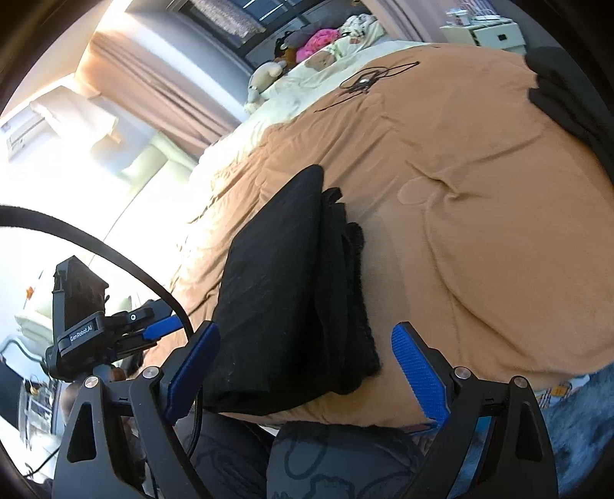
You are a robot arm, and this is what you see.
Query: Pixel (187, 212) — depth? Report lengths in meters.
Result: Measured from the camera, pixel (187, 212) is 1.109 m away.
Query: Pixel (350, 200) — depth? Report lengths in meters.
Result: Measured from the camera, pixel (350, 200) is 0.347 m away.
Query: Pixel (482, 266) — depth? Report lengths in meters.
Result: Measured from the camera, pixel (482, 266) is 0.161 m away.
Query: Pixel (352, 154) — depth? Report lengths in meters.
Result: Measured from the camera, pixel (352, 154) is 0.419 m away.
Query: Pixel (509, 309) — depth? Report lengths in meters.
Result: Measured from the camera, pixel (509, 309) is 0.128 m away.
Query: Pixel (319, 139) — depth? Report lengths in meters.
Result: Measured from the camera, pixel (319, 139) is 0.572 m away.
